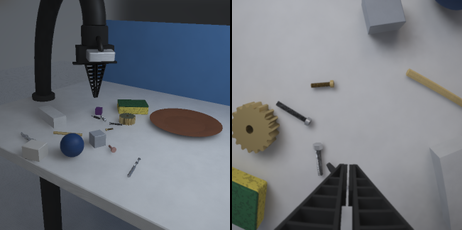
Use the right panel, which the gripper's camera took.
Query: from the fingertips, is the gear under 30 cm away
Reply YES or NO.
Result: YES
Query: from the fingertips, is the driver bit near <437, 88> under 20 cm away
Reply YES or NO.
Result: YES
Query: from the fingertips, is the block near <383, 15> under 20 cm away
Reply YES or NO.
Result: YES
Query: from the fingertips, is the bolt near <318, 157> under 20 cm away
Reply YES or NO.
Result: YES
